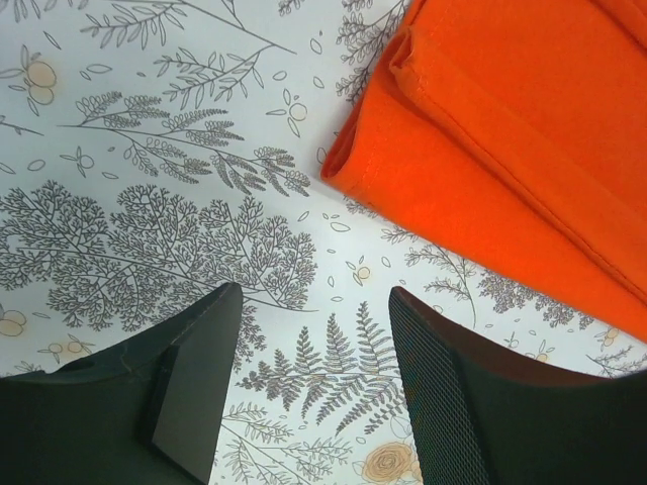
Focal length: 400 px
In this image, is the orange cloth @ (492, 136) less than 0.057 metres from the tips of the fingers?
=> no
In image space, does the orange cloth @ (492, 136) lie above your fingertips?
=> yes
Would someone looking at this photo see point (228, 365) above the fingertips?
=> no
